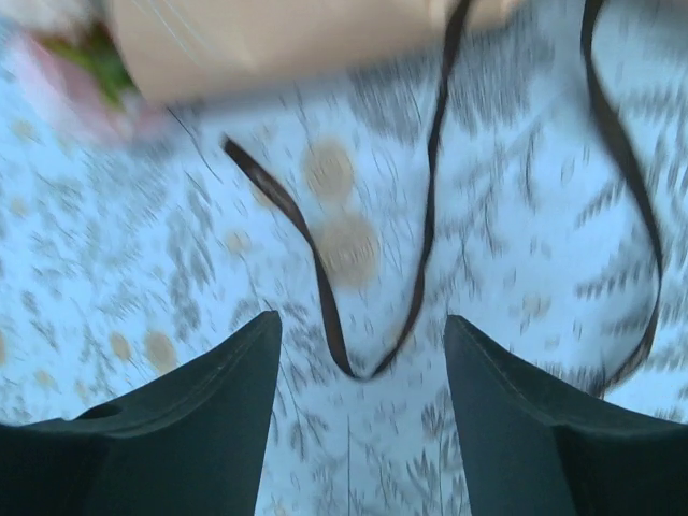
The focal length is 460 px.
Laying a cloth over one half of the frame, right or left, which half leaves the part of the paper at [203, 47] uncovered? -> right
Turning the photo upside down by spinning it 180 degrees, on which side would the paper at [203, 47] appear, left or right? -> right
